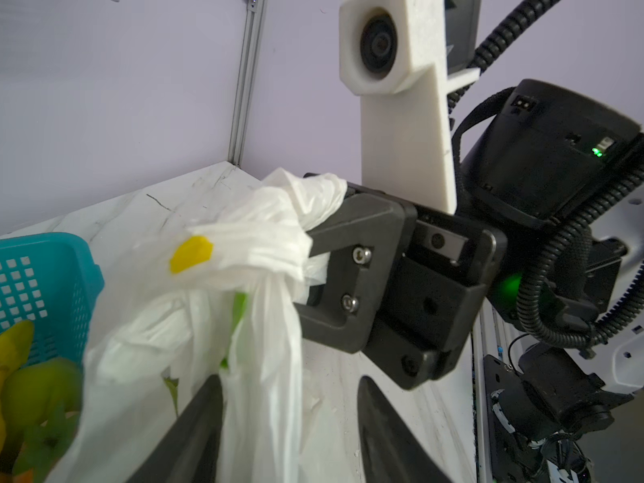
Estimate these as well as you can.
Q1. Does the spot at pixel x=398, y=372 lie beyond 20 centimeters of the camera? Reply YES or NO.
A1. NO

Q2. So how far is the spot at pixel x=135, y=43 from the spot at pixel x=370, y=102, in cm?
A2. About 51.6 centimeters, straight-line.

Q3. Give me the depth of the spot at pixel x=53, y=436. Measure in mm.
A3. About 179 millimeters.

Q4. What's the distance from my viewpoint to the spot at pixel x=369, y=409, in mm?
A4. Its depth is about 82 millimeters.

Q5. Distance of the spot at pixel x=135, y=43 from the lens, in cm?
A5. Depth: 42.2 centimeters.

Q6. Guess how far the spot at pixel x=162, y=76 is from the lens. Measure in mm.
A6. I'd estimate 494 millimeters.

